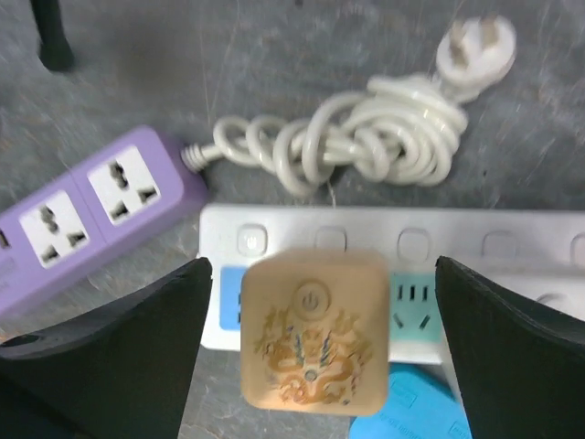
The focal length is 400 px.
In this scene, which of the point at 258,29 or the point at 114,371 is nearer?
the point at 114,371

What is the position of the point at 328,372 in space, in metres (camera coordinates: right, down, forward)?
(0.013, 0.056, 0.143)

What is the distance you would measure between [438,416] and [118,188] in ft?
0.702

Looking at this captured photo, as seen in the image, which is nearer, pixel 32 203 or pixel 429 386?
pixel 429 386

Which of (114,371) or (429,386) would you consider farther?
(429,386)

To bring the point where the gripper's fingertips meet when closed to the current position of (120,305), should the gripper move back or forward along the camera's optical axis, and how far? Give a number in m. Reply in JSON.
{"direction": "back", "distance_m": 0.047}

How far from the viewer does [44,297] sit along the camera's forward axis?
259 millimetres

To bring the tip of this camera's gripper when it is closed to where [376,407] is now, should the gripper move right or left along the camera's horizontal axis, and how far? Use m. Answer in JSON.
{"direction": "right", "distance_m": 0.019}

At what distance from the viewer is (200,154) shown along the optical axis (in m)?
0.233

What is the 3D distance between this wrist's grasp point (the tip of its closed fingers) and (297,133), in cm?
8.1

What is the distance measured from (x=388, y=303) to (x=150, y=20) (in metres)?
0.233

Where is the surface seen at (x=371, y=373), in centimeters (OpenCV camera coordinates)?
(2.9, 5.6, 14.0)

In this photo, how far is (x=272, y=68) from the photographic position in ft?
0.794

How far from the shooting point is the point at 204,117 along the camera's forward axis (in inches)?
9.86

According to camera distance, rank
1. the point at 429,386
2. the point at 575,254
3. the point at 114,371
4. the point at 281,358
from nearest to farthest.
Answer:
1. the point at 114,371
2. the point at 281,358
3. the point at 575,254
4. the point at 429,386

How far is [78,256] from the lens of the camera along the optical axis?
0.760 ft

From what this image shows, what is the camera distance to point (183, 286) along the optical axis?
12.1 cm

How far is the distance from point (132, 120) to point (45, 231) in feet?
0.275

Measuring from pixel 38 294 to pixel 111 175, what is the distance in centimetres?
8.6

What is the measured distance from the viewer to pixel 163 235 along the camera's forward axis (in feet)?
0.834

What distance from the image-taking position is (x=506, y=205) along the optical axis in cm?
21.3

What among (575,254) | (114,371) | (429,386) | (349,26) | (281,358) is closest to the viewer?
(114,371)

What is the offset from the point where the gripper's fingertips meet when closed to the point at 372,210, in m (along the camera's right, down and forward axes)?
(0.029, -0.022, 0.051)

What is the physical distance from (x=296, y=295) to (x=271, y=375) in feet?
0.105

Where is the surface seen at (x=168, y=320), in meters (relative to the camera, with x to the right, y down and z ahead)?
(-0.033, 0.027, 0.110)

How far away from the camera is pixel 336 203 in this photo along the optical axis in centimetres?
23.3

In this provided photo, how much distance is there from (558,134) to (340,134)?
4.91 inches
